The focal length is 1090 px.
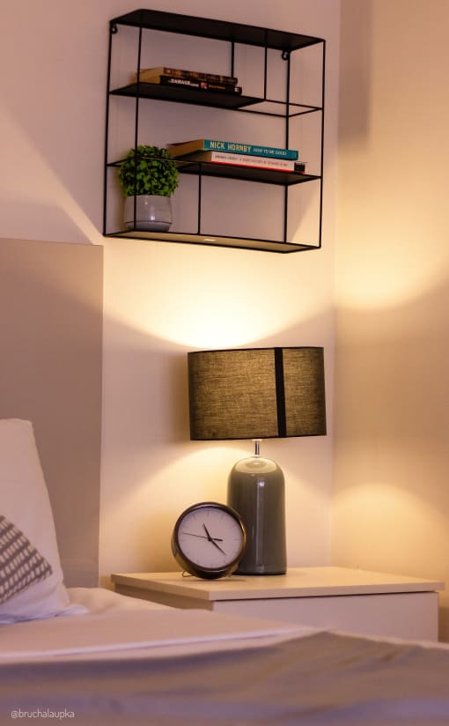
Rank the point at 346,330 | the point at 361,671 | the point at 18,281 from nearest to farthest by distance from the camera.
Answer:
the point at 361,671 < the point at 18,281 < the point at 346,330

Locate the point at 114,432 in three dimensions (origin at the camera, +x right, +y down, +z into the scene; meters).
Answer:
(-0.31, 0.19, 3.02)

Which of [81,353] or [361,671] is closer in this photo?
[361,671]

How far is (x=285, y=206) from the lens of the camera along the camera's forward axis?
3332mm

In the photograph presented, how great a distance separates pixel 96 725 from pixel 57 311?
1731 millimetres

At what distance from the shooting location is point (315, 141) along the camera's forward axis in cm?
339

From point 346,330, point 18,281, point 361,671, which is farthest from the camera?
point 346,330

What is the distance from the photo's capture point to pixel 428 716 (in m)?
1.33

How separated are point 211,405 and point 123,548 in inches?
19.0

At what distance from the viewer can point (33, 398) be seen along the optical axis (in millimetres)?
2855

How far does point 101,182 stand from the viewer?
303 cm

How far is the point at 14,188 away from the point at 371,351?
1.15 metres

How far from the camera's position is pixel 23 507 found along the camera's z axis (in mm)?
2219

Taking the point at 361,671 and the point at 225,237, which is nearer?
the point at 361,671

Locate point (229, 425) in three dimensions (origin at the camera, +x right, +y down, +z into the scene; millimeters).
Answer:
(13, 168, 2939)

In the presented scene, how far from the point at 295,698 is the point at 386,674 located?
0.68ft

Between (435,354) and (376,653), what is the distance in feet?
4.67

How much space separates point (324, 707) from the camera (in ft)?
4.37

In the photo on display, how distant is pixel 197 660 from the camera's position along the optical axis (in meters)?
1.67

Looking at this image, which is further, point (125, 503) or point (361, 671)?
point (125, 503)

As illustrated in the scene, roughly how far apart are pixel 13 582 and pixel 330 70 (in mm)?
2042

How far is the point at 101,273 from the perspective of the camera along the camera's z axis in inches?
118

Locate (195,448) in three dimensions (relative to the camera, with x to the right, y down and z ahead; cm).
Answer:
(-9, 25, 316)
